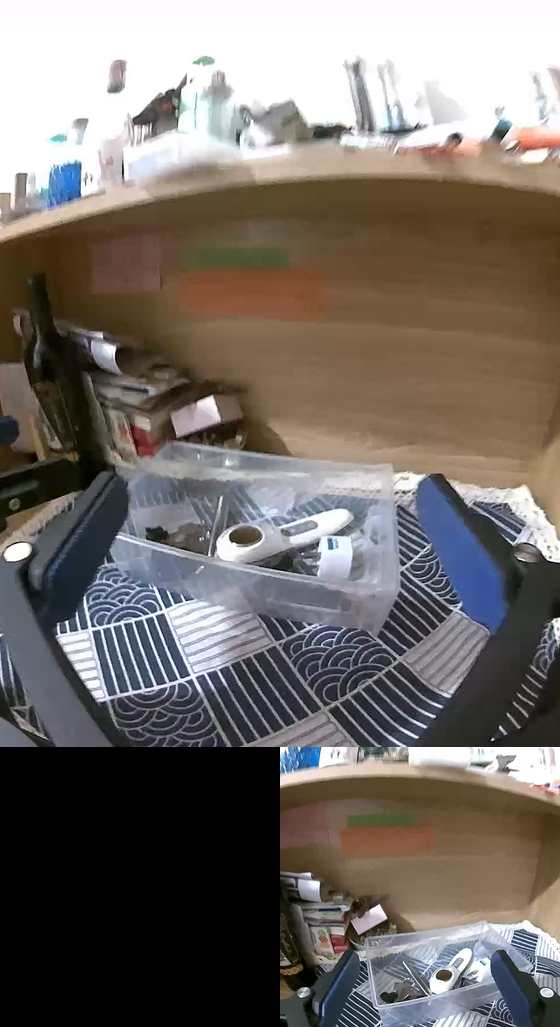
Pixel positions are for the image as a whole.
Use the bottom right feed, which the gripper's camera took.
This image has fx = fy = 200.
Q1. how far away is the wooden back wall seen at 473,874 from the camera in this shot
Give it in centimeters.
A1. 47.4 cm

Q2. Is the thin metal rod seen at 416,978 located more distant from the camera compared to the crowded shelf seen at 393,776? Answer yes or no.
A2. yes

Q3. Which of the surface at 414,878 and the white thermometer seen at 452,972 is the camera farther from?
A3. the surface at 414,878

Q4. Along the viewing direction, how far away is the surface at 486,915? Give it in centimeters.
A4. 52.7 cm

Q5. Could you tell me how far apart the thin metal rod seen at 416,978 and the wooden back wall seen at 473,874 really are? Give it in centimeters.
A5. 28.4 cm

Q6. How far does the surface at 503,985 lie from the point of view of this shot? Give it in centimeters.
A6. 8.5 cm

